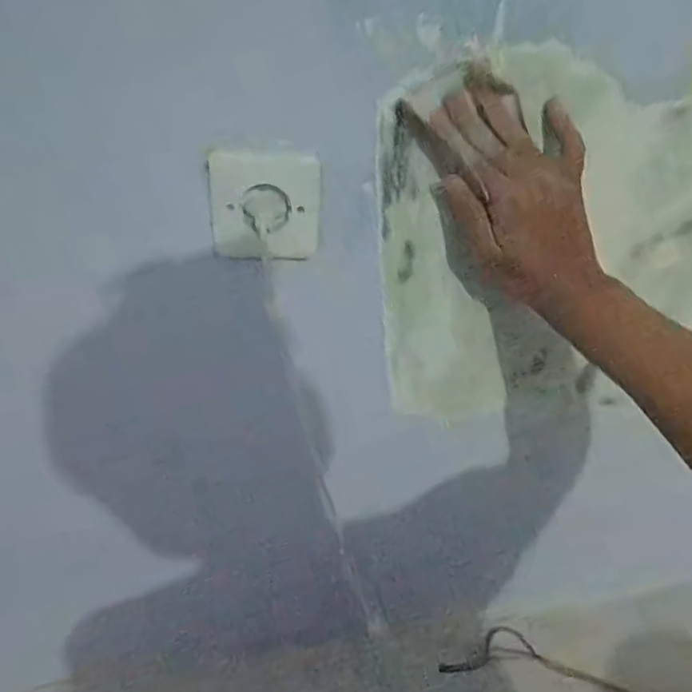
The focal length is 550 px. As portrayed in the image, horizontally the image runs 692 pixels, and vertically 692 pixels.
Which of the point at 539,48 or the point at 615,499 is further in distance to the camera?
the point at 615,499

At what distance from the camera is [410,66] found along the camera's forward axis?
38.8 centimetres

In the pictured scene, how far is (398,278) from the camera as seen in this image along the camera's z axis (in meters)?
0.472

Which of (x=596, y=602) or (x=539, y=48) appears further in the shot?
(x=596, y=602)

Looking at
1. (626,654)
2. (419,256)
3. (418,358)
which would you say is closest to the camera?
(419,256)

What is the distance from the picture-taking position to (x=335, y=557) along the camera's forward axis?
2.171 feet

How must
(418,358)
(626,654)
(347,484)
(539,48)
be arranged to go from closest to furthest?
(539,48)
(418,358)
(347,484)
(626,654)

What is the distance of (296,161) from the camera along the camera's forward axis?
1.328 feet

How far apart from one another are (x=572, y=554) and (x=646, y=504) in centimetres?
13.0

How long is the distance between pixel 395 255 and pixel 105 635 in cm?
51.9

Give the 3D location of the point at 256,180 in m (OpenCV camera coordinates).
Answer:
(-0.066, -0.121, 0.406)

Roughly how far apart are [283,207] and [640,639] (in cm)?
77.8

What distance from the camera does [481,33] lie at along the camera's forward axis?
0.379 meters

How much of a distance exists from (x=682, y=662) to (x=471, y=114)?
77.7 cm

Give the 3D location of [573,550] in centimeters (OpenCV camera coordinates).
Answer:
(34.3, 30.9, 83.4)

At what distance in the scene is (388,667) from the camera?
0.628 metres

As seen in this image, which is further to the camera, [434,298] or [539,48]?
[434,298]

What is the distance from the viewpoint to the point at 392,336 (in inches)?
19.80

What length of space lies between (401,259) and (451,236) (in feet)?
0.147

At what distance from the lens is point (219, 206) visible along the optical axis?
408 mm

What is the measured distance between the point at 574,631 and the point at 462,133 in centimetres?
73.9

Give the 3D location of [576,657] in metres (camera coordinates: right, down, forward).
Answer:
(0.329, 0.444, 0.790)

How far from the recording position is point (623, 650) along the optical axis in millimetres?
778
